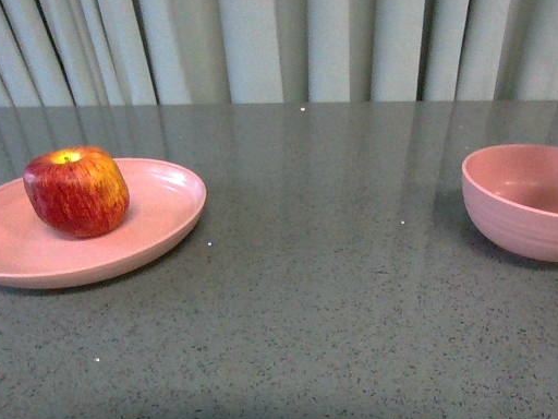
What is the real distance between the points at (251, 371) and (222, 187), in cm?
25.0
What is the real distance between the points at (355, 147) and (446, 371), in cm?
36.5
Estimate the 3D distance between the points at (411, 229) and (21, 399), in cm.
30.4
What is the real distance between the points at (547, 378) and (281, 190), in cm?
29.0
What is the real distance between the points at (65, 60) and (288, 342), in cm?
63.9
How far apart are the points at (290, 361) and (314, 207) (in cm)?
19.1
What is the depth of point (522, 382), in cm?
23.5
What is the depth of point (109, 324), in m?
0.275
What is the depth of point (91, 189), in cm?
31.7
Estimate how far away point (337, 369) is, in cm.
24.3
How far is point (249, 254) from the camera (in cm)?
34.1
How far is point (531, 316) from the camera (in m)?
0.280
